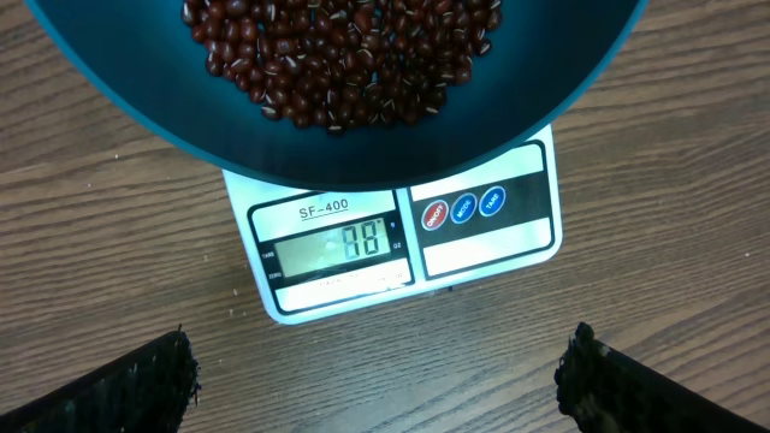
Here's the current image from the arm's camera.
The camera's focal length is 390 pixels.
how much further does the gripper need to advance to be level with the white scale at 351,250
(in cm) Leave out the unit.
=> 9.0
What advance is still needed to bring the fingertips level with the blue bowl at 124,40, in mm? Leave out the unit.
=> 52
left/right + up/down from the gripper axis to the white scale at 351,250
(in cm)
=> left by 1.6; down by 2.4
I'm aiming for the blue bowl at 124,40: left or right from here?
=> left
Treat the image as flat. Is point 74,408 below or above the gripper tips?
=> below
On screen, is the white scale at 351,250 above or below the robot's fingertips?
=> above
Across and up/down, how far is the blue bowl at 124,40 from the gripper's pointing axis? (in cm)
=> left by 7.5; up by 6.9
